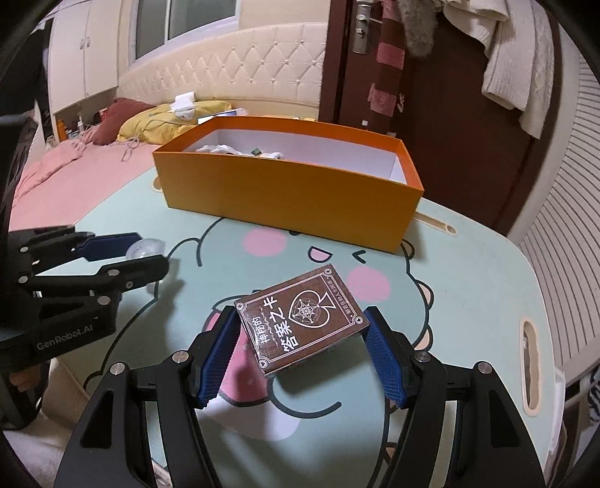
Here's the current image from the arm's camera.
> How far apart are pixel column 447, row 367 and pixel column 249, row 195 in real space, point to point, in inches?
7 inches.
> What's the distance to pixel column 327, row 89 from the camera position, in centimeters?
64 centimeters.
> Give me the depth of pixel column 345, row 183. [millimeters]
154 millimeters.
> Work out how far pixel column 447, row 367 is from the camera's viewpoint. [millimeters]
67 millimeters.
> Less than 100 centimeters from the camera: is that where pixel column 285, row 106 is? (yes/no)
Yes.
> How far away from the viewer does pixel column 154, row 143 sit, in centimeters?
70 centimeters.
